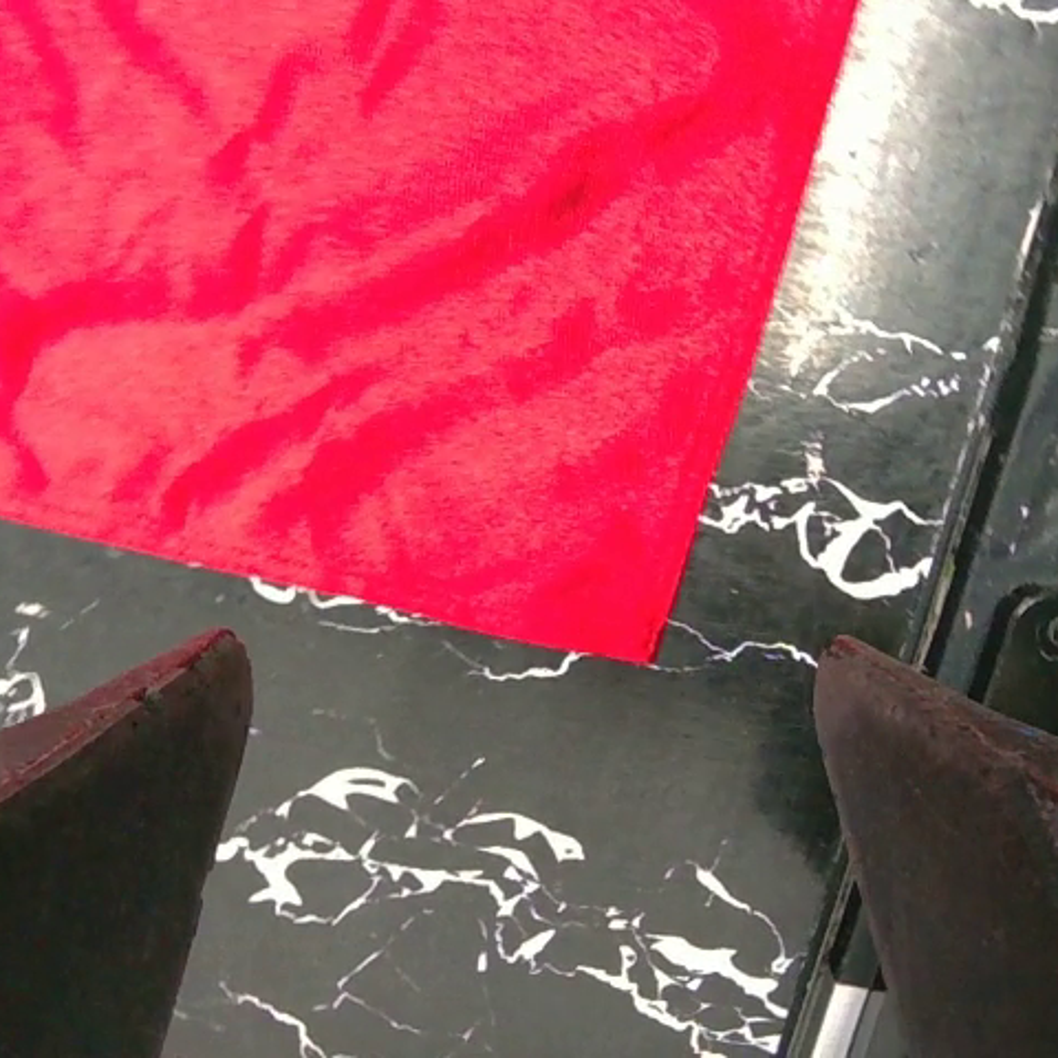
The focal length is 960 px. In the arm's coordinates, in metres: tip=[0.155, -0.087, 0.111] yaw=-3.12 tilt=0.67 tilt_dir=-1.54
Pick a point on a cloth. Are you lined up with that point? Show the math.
Cloth: at (247, 287)
Spot straight below the gripper: (538, 525)
Error right in the picture ≈ -0.072 m
Error up in the picture ≈ 0.060 m
Picture right, in the arm's axes = (cos(yaw), sin(yaw)) = (cos(-3.12), sin(-3.12)) = (-1.000, -0.022)
Picture up, in the arm's axes = (-sin(yaw), cos(yaw)) = (0.022, -1.000)
Move = error right × picture right + error up × picture up = -0.072 × (-1.000, -0.022) + 0.060 × (0.022, -1.000) = (0.073, -0.058) m
Goal = tip + move = (0.155, -0.087) + (0.073, -0.058) = (0.228, -0.145) m
Length of the move = √(0.073² + (-0.058)²) = 0.093 m
Lined up (within 0.02 m)? 0.093 ≥ 0.02, so no
